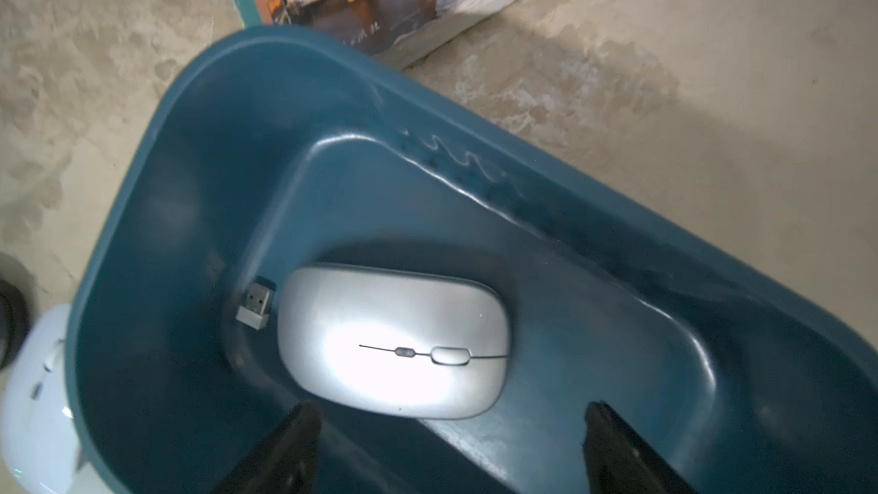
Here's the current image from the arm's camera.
1. How far are the fingers' ends from the silver-white mouse?
[1] 3.4 centimeters
[2] 5.9 centimeters
[2] 5.9 centimeters
